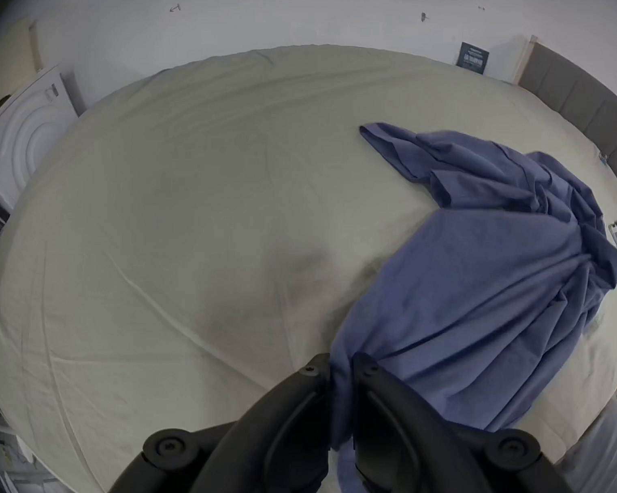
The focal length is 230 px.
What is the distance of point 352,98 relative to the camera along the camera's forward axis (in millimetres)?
303

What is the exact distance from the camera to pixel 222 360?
133mm

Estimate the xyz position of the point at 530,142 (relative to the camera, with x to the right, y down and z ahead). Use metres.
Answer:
(0.444, -0.226, 0.287)

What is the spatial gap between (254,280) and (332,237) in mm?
67

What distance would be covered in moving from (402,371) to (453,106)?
44.8 centimetres

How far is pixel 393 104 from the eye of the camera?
29.9cm

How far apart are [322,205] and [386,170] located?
0.082 meters

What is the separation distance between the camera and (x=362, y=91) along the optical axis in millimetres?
323

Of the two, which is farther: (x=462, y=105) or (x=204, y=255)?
(x=462, y=105)

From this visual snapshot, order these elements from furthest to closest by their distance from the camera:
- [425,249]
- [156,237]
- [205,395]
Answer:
1. [156,237]
2. [425,249]
3. [205,395]

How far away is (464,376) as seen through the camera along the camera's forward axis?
0.104m

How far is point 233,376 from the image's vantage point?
0.419 feet

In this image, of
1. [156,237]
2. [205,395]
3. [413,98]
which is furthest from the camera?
[413,98]

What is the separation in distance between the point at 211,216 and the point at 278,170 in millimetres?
77

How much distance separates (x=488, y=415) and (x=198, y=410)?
0.189 meters

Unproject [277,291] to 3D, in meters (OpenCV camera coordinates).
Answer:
(-0.022, 0.031, 0.156)

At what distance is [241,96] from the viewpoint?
0.322 metres

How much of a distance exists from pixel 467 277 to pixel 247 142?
10.17 inches

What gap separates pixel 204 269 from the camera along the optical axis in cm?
16.6

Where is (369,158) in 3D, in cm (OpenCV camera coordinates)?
(6.2, -9.3, 22.5)

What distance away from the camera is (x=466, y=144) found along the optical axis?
0.194 metres

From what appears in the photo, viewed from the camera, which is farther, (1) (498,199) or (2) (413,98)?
(2) (413,98)
